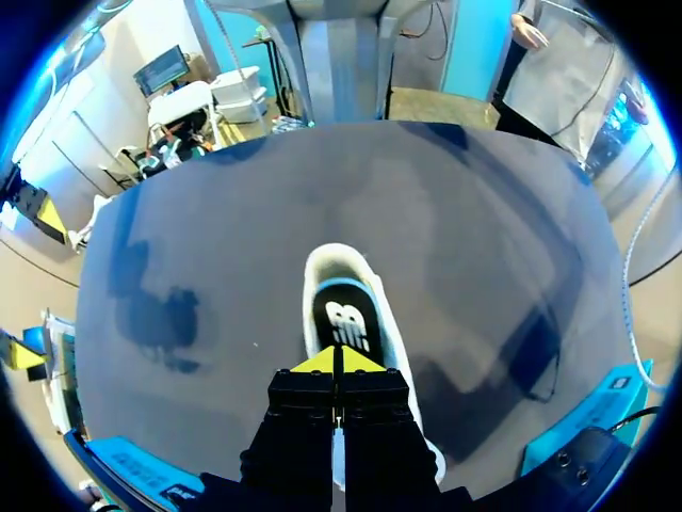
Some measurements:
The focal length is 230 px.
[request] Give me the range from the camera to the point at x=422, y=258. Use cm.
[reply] approx. 28.9 cm
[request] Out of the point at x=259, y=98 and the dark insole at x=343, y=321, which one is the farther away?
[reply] the point at x=259, y=98
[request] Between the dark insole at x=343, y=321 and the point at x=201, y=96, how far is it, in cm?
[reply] approx. 117.2 cm
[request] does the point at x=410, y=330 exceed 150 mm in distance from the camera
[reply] yes
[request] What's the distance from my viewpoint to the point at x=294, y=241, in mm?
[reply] approx. 310 mm
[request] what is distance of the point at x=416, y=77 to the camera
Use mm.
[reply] approx. 1599 mm
